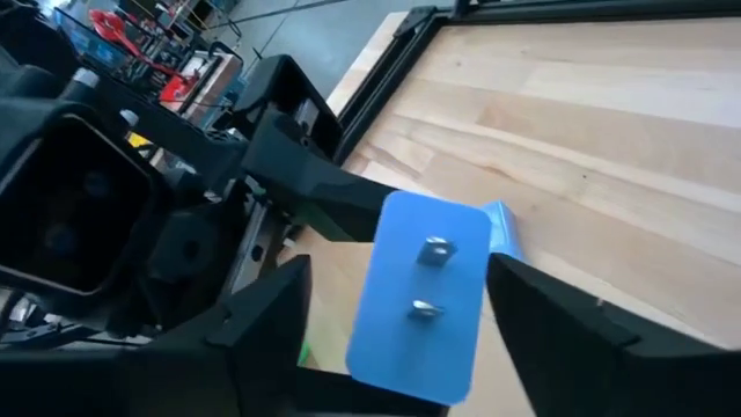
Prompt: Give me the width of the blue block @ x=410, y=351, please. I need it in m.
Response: 0.029 meters

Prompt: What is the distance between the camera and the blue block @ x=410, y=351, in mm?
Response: 90 millimeters

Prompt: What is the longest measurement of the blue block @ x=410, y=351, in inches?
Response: 1.9 inches

